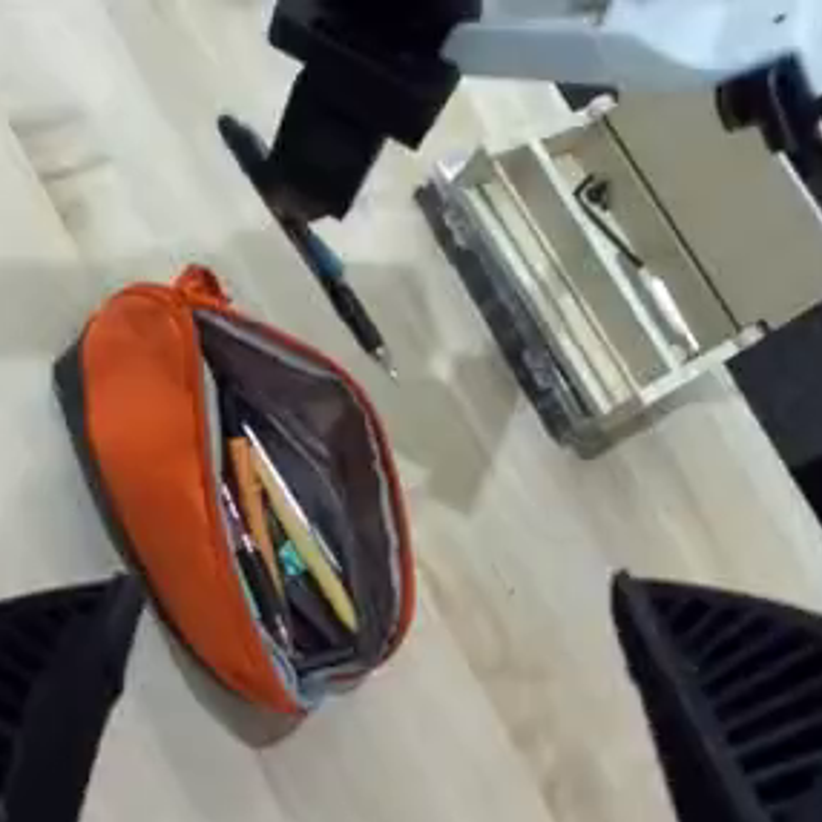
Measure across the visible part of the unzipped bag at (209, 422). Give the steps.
Physical size ≈ 21.9 cm
Opposite edges: (124, 289), (368, 671)
Size in the image = √((368 - 124)² + (671 - 289)²) = 453 px
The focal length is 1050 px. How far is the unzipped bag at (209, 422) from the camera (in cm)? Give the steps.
Depth = focal length · physical size / size in the image = 1050 · 21.9 / 453 = 50.8 cm
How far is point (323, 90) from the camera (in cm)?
37.7
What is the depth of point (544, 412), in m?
0.67
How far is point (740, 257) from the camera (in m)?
0.64
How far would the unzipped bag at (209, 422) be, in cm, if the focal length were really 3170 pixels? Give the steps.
Depth = focal length · physical size / size in the image = 3170 · 21.9 / 453 = 153.3 cm
